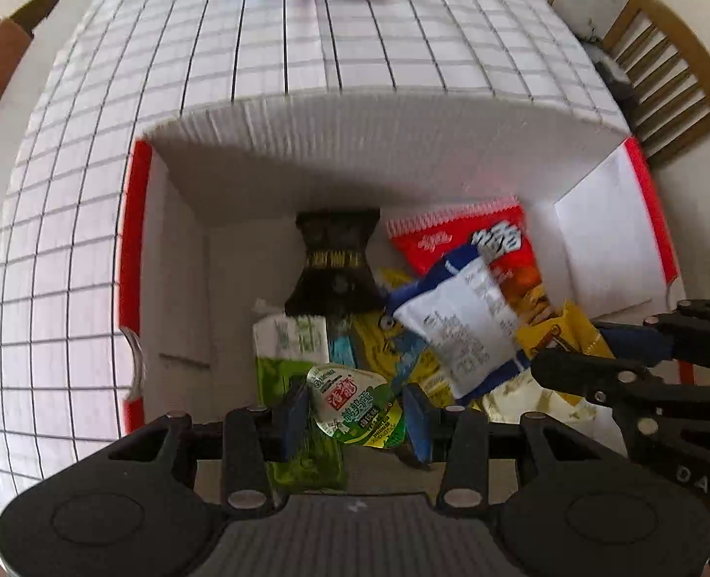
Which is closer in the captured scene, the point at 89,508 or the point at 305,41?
the point at 89,508

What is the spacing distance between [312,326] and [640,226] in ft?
0.69

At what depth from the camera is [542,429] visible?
7.9 centimetres

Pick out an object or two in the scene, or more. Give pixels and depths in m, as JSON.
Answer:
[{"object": "green jelly cup", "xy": [352, 406], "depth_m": 0.134}]

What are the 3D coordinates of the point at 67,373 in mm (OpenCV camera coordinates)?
(-222, 63, 213)

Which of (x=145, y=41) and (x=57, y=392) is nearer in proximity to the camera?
(x=57, y=392)

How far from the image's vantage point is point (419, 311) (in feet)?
0.66

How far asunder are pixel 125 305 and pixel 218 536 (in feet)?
0.35

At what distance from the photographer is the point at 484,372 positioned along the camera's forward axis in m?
0.19

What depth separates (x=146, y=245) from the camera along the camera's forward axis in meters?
0.14

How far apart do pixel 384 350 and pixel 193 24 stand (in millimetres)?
399

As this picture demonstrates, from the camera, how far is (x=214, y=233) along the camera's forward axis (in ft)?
0.79

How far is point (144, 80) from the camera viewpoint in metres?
0.28

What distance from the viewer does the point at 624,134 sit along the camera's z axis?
0.17 metres

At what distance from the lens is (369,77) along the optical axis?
29.1 centimetres

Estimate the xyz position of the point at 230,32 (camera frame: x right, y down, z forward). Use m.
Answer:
(-0.130, -0.270, 0.301)

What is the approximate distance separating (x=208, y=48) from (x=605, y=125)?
0.35 metres

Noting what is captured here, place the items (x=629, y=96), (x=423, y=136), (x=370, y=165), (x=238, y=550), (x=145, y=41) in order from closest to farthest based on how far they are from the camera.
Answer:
(x=238, y=550)
(x=423, y=136)
(x=370, y=165)
(x=145, y=41)
(x=629, y=96)
